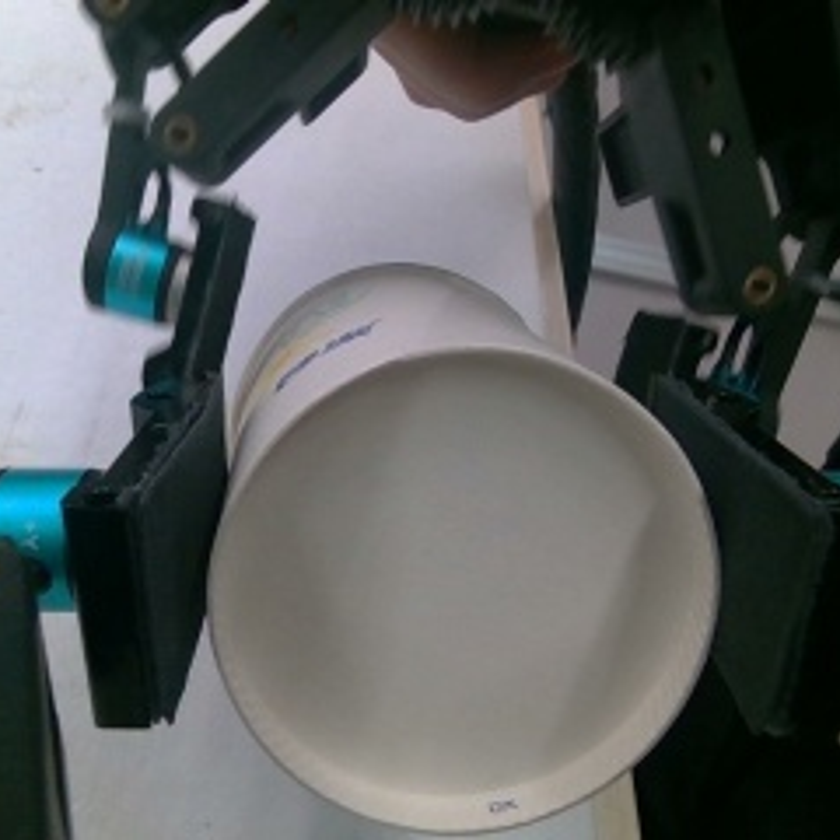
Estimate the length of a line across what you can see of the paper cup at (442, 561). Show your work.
Actual span ≈ 5.3 cm
Edge pixels: (288, 765), (587, 373)
Span in pixels = √((587 - 288)² + (765 - 373)²) = 493 px
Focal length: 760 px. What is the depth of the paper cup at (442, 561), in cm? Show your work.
Distance from the camera = focal length × actual span / span in pixels = 760 × 5.3 / 493 = 8.2 cm
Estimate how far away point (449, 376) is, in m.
0.077
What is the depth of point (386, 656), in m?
0.082
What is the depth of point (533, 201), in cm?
32.0
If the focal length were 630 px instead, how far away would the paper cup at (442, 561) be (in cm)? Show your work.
Distance from the camera = focal length × actual span / span in pixels = 630 × 5.3 / 493 = 6.8 cm
